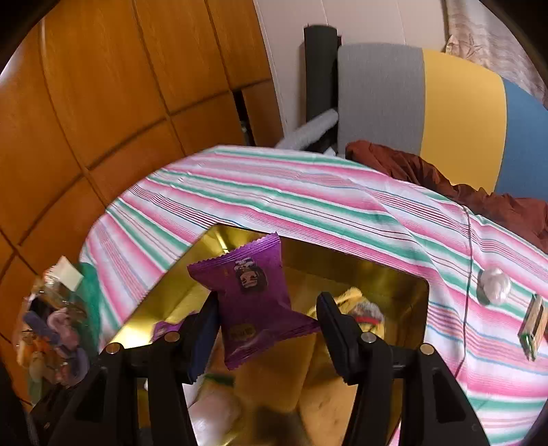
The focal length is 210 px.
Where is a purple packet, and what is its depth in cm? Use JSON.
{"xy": [255, 302], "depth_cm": 10.4}
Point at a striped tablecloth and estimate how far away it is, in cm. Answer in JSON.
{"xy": [274, 192], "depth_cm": 38.8}
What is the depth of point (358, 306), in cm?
16.2
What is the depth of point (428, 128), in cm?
54.6
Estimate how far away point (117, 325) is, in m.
0.242
